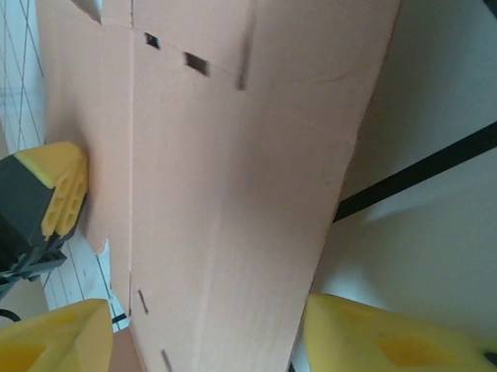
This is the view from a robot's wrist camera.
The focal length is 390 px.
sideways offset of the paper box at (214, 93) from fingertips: Right by 3 mm.
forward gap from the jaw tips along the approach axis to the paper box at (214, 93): 60 mm.
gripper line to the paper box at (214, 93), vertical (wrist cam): Up by 40 mm.
